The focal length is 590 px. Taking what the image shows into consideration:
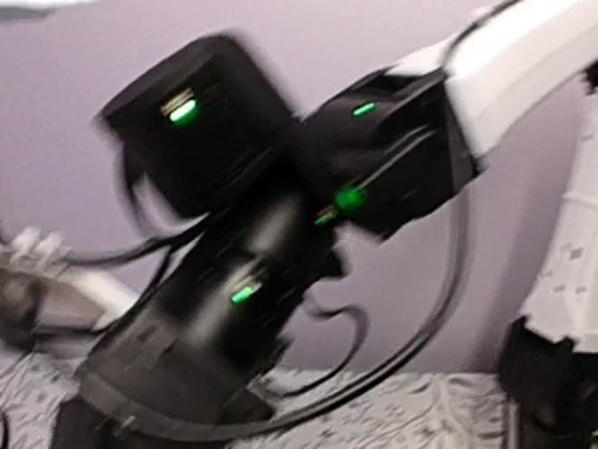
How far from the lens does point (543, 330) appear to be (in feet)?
1.325

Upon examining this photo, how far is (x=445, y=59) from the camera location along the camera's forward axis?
0.295 m

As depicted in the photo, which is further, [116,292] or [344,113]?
[344,113]

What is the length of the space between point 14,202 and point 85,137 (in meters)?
0.184

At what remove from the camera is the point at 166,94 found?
0.222 metres

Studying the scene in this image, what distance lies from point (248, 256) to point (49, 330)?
0.087 meters

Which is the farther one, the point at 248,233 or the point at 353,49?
the point at 353,49

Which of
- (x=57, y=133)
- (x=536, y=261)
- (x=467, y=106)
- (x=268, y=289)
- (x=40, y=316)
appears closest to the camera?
(x=40, y=316)

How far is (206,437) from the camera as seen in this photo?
0.162 metres

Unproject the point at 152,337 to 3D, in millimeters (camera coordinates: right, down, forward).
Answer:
(-48, 36, 187)

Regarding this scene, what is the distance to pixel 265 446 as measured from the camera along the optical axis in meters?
0.574

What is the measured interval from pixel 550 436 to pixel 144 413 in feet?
1.267

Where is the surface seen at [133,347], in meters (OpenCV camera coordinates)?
(-0.052, 0.038, 0.178)

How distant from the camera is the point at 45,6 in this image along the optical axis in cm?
17.9

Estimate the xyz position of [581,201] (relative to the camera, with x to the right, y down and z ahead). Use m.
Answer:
(0.201, -0.020, 0.389)

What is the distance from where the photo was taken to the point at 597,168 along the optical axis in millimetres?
381

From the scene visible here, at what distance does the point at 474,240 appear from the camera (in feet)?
2.115

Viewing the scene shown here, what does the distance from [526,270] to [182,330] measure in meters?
0.516

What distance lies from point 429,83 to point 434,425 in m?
0.402

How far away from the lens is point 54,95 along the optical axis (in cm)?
74.0

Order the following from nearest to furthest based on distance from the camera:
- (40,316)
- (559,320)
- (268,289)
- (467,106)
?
(40,316)
(268,289)
(467,106)
(559,320)

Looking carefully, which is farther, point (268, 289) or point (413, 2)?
point (413, 2)

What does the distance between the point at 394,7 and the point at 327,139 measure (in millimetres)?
362
